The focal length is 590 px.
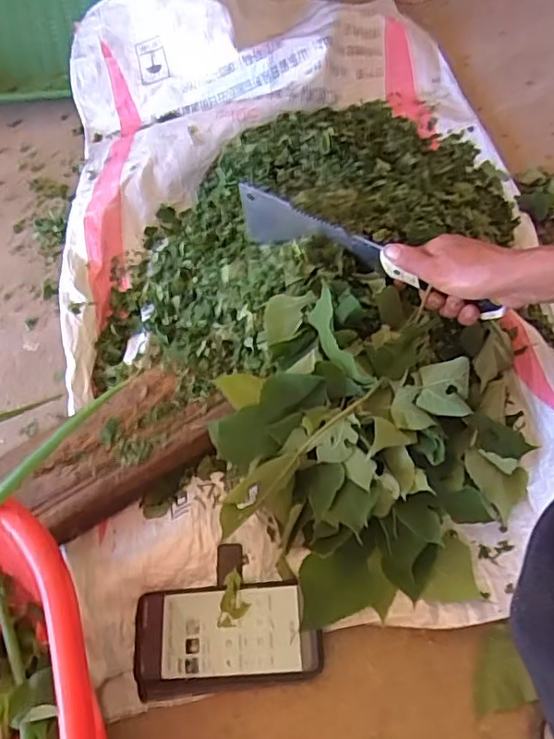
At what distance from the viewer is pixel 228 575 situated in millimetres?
548

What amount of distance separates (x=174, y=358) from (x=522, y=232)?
1.435ft

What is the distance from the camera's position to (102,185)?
80.9 centimetres

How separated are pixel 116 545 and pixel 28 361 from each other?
10.67 inches

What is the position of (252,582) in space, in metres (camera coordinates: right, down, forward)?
(-0.023, 0.196, 0.546)

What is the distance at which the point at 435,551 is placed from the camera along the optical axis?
53.9 cm

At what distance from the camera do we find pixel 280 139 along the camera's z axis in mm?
776

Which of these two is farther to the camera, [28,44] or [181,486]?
[28,44]

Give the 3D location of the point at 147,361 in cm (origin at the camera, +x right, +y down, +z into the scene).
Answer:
(-15.3, -0.9, 70.0)

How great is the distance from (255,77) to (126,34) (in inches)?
8.38

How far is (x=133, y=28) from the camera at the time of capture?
87.7cm

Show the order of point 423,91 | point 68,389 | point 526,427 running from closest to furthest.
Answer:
point 526,427, point 68,389, point 423,91

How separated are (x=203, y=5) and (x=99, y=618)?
0.799m

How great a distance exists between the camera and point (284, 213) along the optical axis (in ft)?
2.060

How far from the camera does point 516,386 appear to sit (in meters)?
0.615

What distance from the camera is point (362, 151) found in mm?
774

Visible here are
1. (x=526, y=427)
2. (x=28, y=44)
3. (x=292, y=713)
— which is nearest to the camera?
(x=292, y=713)

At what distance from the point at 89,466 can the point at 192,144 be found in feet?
1.536

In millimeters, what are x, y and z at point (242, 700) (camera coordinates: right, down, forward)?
(-30, 287, 513)

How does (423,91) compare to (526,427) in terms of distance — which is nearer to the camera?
(526,427)

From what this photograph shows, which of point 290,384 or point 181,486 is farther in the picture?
point 181,486

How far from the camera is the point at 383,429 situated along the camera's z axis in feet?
1.697

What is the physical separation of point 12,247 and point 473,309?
640 millimetres
